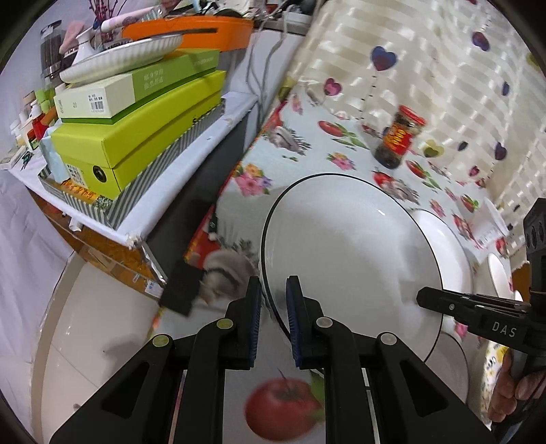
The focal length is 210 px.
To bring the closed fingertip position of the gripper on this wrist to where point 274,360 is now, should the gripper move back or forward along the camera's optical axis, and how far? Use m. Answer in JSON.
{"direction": "forward", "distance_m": 0.027}

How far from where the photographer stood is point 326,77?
0.406 m

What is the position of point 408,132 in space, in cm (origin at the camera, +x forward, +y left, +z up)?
(30.8, -26.4, 18.6)

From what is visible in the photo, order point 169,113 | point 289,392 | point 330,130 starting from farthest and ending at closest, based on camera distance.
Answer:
1. point 330,130
2. point 169,113
3. point 289,392

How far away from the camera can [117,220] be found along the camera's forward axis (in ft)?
0.629

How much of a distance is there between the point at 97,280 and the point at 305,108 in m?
1.051

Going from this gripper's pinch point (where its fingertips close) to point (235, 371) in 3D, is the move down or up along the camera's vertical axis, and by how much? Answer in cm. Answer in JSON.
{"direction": "down", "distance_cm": 8.5}

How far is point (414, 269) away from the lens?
0.537 feet

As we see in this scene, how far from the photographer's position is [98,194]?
0.695 feet

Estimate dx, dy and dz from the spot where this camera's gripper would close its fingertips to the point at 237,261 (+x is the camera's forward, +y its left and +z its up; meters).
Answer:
(0.074, 0.034, 0.003)

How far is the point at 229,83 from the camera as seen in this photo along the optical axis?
18.38 inches

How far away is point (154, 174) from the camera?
0.775 feet

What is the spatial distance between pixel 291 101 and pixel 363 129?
0.240 metres

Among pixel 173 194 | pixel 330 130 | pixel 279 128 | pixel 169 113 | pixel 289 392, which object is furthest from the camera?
pixel 330 130

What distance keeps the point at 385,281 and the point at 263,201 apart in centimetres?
16.5

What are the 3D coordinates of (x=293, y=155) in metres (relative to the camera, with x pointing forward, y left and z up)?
(0.326, -0.036, 0.119)

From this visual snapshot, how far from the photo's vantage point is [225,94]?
0.464 meters

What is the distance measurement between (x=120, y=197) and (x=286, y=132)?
287mm

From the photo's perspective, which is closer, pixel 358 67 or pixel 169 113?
pixel 169 113

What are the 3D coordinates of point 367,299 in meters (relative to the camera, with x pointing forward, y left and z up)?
(0.153, -0.079, -0.058)

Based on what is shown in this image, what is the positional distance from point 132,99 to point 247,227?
7.74 inches

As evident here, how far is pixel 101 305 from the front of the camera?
641mm

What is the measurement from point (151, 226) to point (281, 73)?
0.477 metres

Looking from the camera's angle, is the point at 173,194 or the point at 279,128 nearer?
the point at 173,194

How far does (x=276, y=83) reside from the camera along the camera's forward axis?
45.3 cm

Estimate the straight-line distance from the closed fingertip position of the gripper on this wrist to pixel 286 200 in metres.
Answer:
0.063

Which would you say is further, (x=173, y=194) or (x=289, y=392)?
(x=173, y=194)
